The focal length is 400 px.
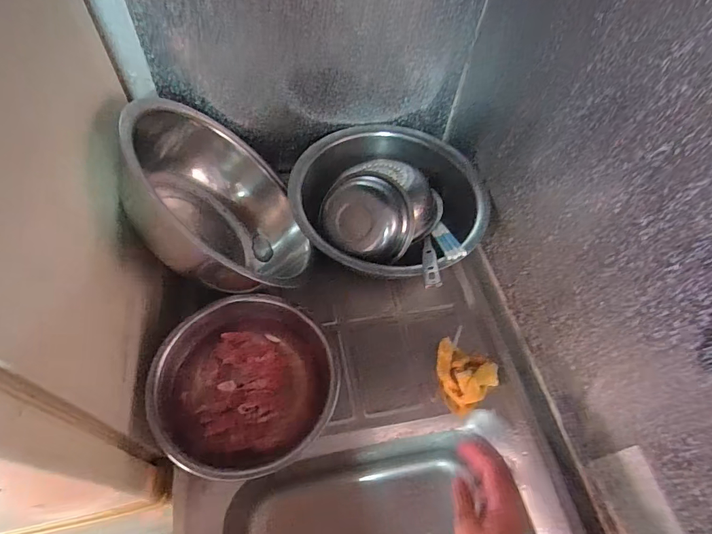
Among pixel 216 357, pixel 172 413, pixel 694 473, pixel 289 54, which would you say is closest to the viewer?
pixel 694 473

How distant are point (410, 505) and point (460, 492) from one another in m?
0.28

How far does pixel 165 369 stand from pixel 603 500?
595mm

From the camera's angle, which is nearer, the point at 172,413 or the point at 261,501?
the point at 172,413

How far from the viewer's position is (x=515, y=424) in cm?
59.3

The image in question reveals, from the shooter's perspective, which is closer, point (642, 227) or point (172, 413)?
point (642, 227)

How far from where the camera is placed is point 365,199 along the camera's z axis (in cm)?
62.7

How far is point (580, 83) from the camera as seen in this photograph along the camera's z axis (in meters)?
0.47

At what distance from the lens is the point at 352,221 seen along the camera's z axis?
2.086 ft

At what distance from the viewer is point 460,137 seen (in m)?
0.80

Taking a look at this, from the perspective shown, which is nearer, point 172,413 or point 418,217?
point 172,413

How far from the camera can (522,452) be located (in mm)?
568

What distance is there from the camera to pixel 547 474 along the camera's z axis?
21.40 inches

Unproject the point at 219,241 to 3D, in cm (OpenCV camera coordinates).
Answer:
(-23.5, -4.4, 69.3)

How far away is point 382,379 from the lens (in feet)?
2.03

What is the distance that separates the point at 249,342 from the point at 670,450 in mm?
524

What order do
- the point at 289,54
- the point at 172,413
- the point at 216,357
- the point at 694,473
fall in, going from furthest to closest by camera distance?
the point at 289,54, the point at 216,357, the point at 172,413, the point at 694,473

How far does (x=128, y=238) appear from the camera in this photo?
1.742ft

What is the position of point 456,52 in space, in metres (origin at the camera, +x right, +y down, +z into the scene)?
(0.176, -0.376, 0.712)

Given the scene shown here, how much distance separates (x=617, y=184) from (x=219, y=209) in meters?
0.61

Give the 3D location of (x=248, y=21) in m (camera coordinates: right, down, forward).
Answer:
(-0.159, -0.362, 0.595)

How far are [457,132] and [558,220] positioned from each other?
34.6 centimetres

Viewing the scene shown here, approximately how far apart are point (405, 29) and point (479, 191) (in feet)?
0.96
